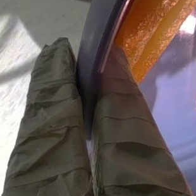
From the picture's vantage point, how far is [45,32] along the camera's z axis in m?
0.26

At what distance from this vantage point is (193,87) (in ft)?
0.62

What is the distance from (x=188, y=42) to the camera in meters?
0.17

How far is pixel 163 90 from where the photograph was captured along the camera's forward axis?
0.591 feet

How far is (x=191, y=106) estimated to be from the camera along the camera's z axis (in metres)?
0.20

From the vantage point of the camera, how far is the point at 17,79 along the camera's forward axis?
10.56 inches
